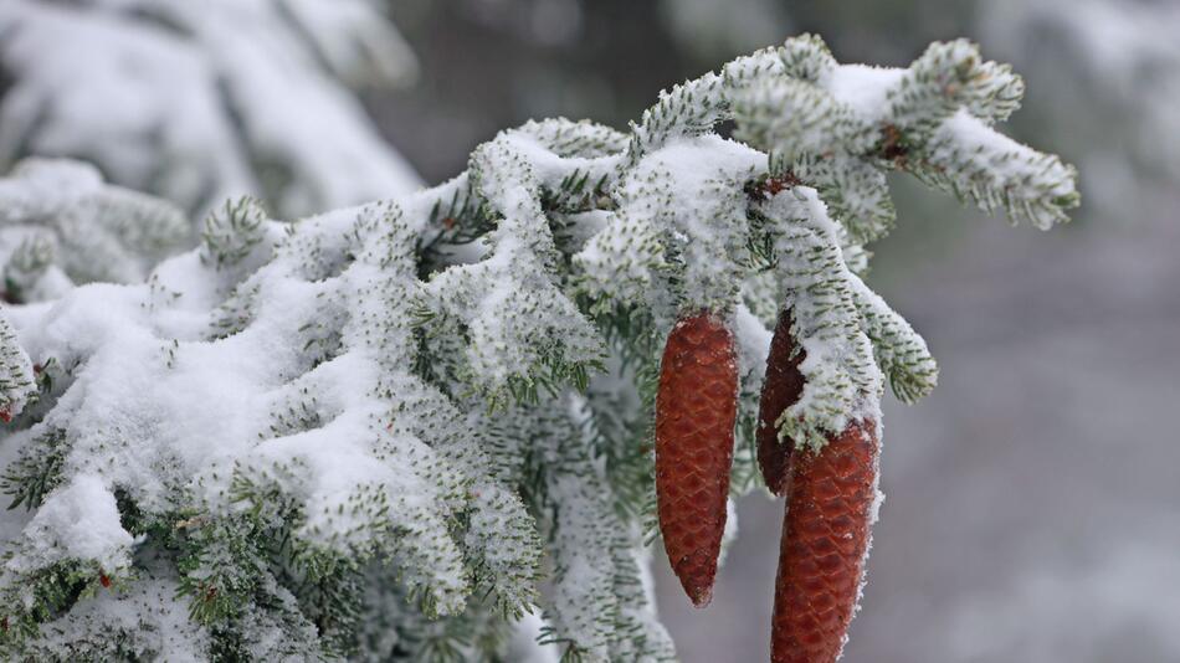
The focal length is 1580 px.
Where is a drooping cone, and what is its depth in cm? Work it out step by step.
Pixel: (696, 446)
Endpoints: (693, 602), (698, 314)
Span in the image = √((698 − 693)² + (602 − 314)²) = 288 px
Physical span ≈ 12.5 cm
Distance = focal length × physical span / span in the image = 1580 × 12.5 / 288 = 68.6 cm
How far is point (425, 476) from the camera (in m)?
0.71
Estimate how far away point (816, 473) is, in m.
0.68
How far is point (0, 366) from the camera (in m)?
0.74
